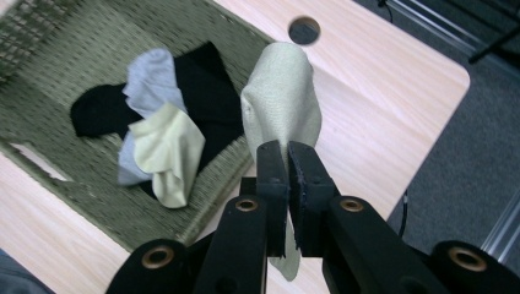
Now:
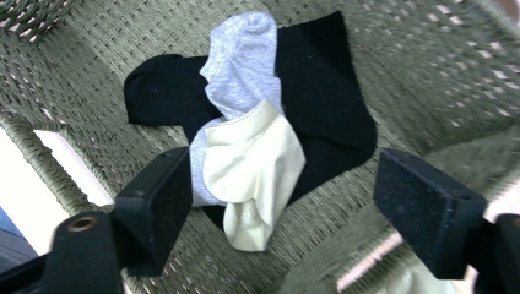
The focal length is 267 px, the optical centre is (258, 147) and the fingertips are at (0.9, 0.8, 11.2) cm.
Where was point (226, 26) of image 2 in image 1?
[138, 60]
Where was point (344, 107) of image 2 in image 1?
[224, 99]
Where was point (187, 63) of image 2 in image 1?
[115, 88]
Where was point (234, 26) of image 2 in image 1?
[143, 59]
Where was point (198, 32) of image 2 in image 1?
[120, 67]
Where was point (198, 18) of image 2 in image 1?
[119, 58]
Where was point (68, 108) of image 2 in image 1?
[28, 132]
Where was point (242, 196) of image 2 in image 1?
[162, 166]
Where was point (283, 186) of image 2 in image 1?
[191, 156]
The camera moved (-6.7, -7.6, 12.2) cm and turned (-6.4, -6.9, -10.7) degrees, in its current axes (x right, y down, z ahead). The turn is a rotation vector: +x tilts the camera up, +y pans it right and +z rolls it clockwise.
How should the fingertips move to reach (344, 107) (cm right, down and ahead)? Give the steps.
In image 1: (224, 99)
Lens distortion: small
Without the rotation = (224, 99) rotated by (6.4, 6.9, 10.7) degrees = (268, 65)
Disparity in x = 268 − 344 = -76 px
Pixels from centre = 268 − 258 = 10 px
Depth = (focal length × move right − pixels from centre × move ahead) / disparity = (267 × (-6.7) − 10 × 12.2) / (-76) = (-1788.9 − 122) / (-76) = -1910.9 / (-76) = 25.1 cm
Right of the camera = (x − centre x) × depth / focal length = (344 − 258) × 25.1 / 267 = 8.1 cm
Down from the camera = (y − centre y) × depth / focal length = (107 − 147) × 25.1 / 267 = -3.8 cm
Offset = (right, down, depth) − fingertips = (8.1, -3.8, 25.1) − (0.9, 0.8, 11.2) = (7.2, -4.6, 13.9) cm
Would closing now pinch that exact spot? no
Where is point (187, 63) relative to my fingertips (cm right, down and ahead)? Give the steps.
In image 1: (115, 88)
Lens distortion: small
Without the rotation = (115, 88) rotated by (6.4, 6.9, 10.7) degrees = (165, 37)
Disparity in y = 37 − 63 = -26 px
Pixels from centre = 37 − 147 = -110 px
Depth = (focal length × move down − pixels from centre × move ahead) / disparity = (267 × (-7.6) − (-110) × 12.2) / (-26) = (-2029.2 − (-1342)) / (-26) = -687.2 / (-26) = 26.4 cm
Right of the camera ≈ -7.2 cm
Down from the camera ≈ -8.5 cm
Offset = (right, down, depth) − fingertips = (-7.2, -8.5, 26.4) − (0.9, 0.8, 11.2) = (-8.1, -9.3, 15.2) cm
Would closing now pinch that exact spot? no
